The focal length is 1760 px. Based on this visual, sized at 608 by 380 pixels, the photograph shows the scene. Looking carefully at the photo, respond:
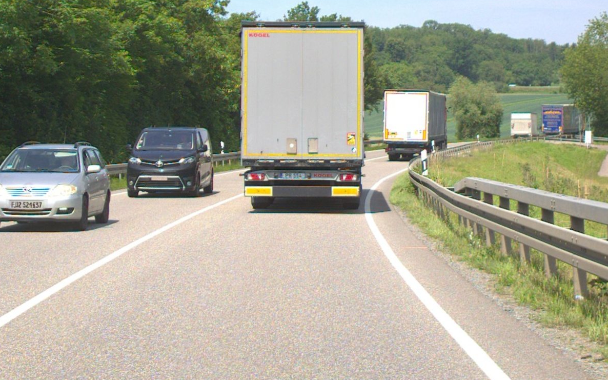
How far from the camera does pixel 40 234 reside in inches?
1131

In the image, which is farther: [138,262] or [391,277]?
[138,262]

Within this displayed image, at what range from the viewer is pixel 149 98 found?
2961 inches

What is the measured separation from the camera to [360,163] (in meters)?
35.6

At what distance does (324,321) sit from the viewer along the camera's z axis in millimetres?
15078

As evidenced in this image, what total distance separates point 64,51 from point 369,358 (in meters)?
41.8

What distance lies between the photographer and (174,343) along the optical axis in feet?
43.6

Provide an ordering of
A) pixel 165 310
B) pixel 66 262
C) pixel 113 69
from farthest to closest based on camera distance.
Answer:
pixel 113 69, pixel 66 262, pixel 165 310

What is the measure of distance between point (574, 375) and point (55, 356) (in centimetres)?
366

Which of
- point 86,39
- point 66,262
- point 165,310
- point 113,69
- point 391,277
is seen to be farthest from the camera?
point 113,69

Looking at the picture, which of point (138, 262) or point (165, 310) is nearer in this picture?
point (165, 310)

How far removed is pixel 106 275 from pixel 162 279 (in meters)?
0.95

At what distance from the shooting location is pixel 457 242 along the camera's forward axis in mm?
27054

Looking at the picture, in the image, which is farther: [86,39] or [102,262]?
[86,39]

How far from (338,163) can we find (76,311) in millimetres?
20041

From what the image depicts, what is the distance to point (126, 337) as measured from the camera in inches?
545

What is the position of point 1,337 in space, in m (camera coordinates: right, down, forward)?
(-2.36, 1.14, 13.68)

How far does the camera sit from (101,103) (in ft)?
223

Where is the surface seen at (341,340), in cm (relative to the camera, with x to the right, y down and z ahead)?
(29, 116, 1366)

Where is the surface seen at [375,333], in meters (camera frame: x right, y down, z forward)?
(0.58, 1.15, 14.31)

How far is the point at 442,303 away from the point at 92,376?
6.11 meters

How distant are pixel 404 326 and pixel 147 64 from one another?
5717cm

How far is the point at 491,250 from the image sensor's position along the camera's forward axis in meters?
25.0
